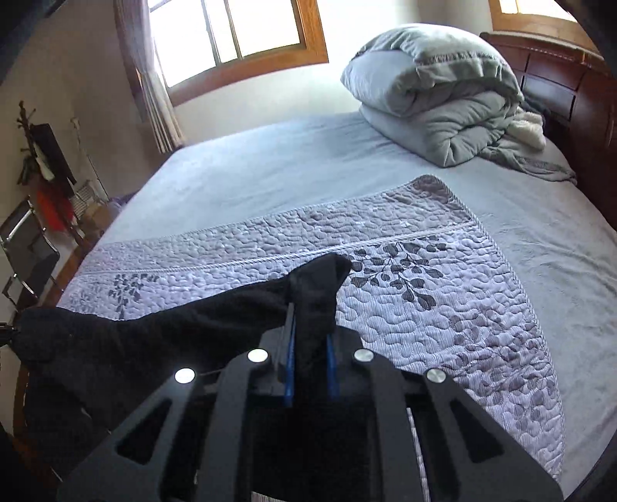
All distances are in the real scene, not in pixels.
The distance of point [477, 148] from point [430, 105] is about 20.4 centimeters.
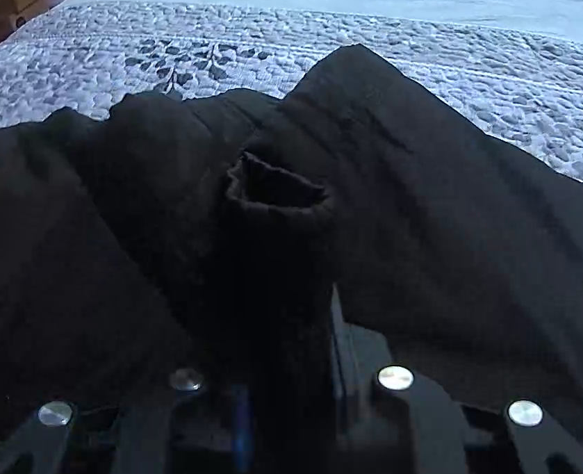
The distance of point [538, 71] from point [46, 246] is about 54.5 centimeters.
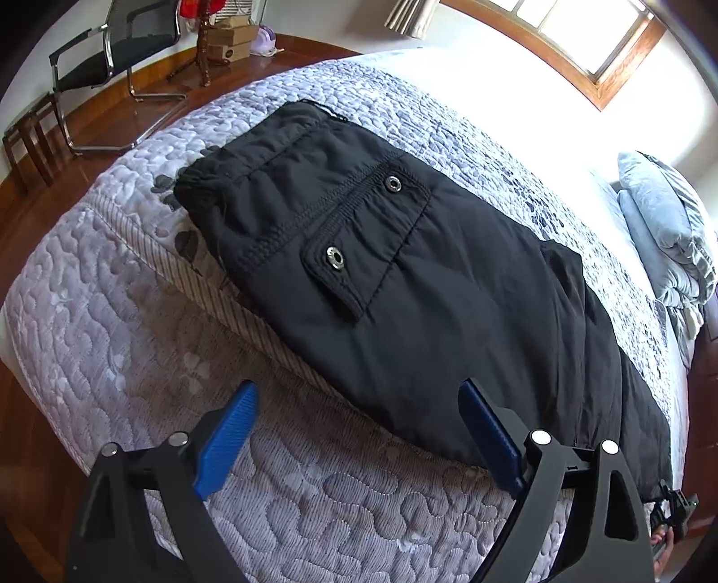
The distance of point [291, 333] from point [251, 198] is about 7.2 centimeters.
